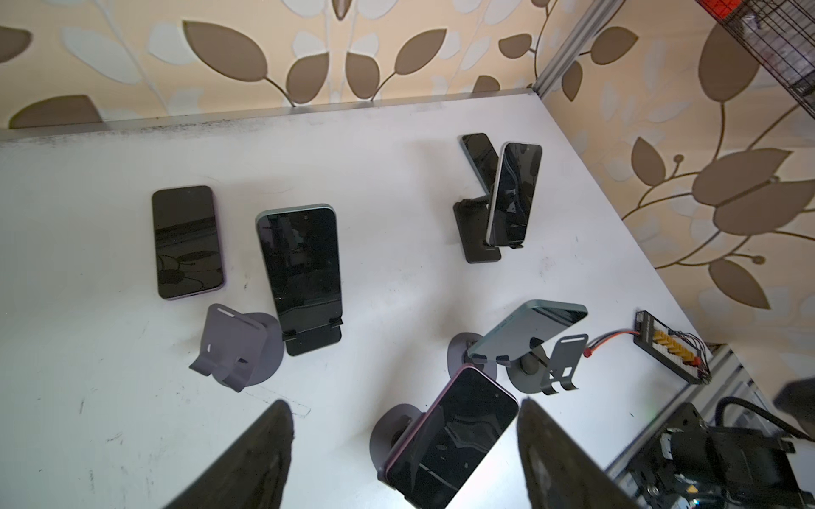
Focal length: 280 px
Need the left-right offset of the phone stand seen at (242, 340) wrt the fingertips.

The left/right gap between the gripper fingers and the phone stand seen at (242, 340) measures 15.8 centimetres left.

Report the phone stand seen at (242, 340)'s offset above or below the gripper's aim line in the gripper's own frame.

The up/down move of the end effector in its own frame that lines it up with the phone stand seen at (242, 340) is 10.6 centimetres down.

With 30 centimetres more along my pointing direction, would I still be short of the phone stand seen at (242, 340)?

No

